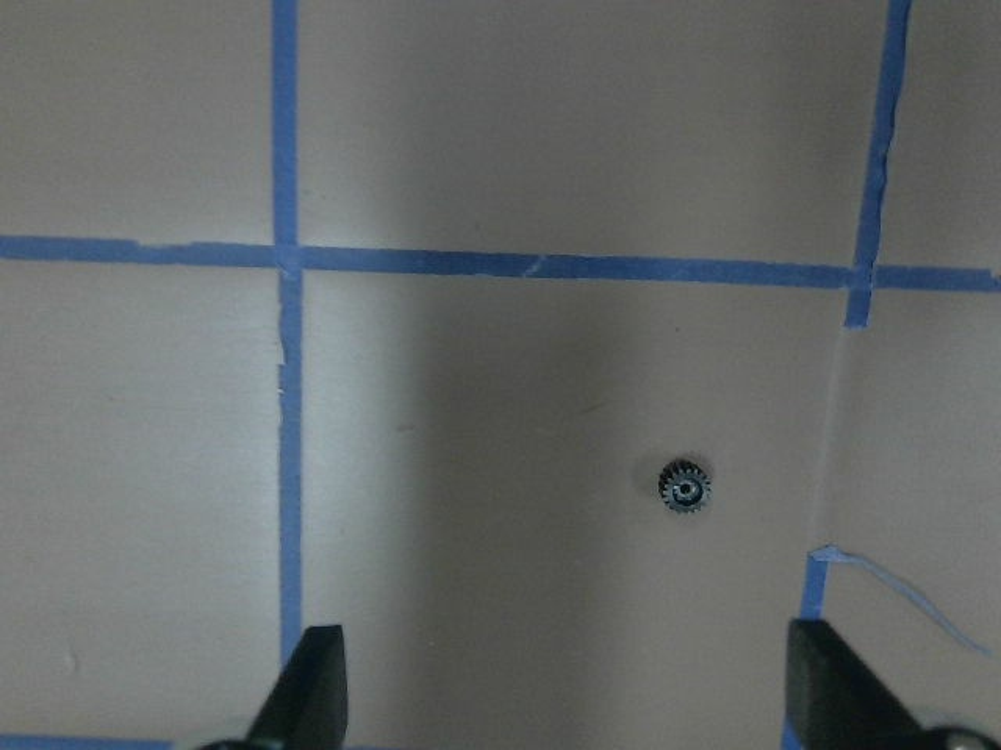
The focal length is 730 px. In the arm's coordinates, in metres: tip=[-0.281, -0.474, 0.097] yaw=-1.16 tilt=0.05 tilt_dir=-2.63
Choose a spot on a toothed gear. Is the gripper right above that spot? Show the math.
Toothed gear: pixel (685, 488)
Spot straight below the gripper: (533, 450)
Error right in the image ~ 0.066 m
Error up in the image ~ -0.019 m
Image right, in the arm's axes = (cos(yaw), sin(yaw)) = (cos(-1.16), sin(-1.16)) = (0.399, -0.917)
Image up, in the arm's axes = (-sin(yaw), cos(yaw)) = (0.917, 0.399)
Move = error right * image right + error up * image up = 0.066 * (0.399, -0.917) + (-0.019) * (0.917, 0.399) = (0.009, -0.068) m
New position = tip + move = (-0.281, -0.474) + (0.009, -0.068) = (-0.272, -0.542) m
Distance to move = sqrt(0.009**2 + (-0.068)**2) = 0.069 m
Lined up (within 0.02 m)? 0.069 >= 0.02, so no
